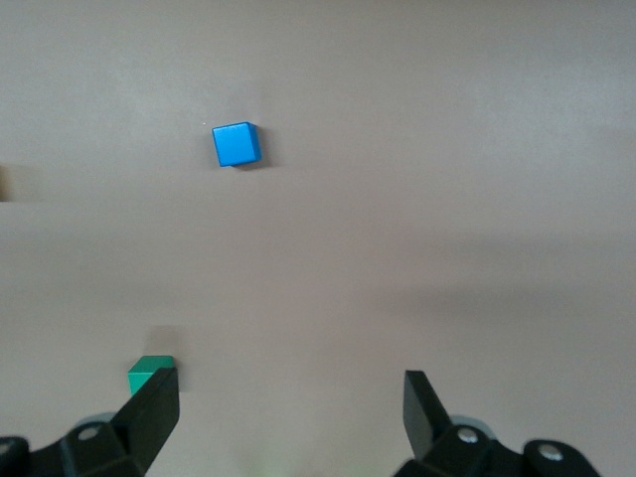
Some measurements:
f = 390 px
Q1. Tell me the distance from the viewpoint to the blue block @ x=238, y=145. Give it in m.
A1. 0.492 m

Q2. Where is the blue block @ x=238, y=145 left-right relative to the gripper fingers, and how far? Give it in m.
A2. left 0.092 m

